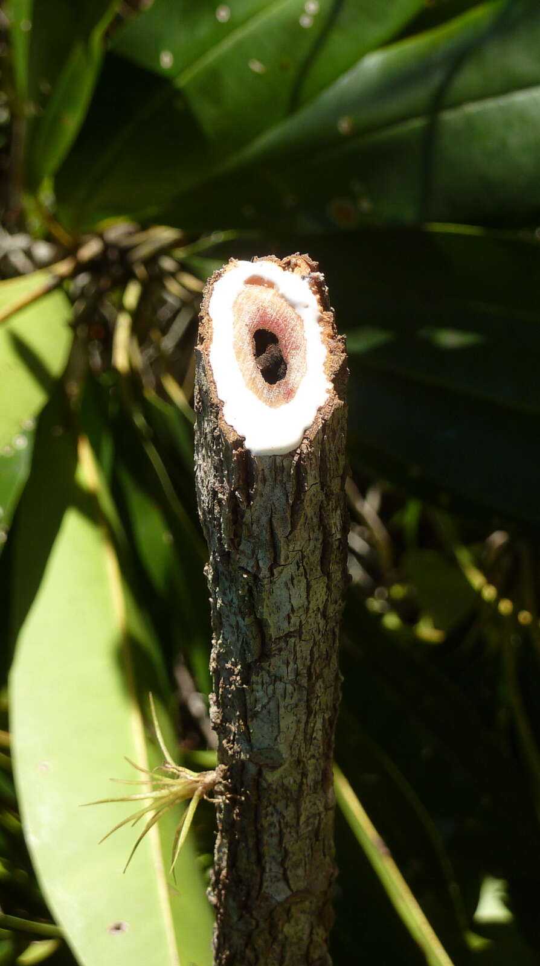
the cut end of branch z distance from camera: 8.5 inches.
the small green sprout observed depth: 9.1 inches.
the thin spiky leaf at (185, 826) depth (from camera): 9.0 inches.
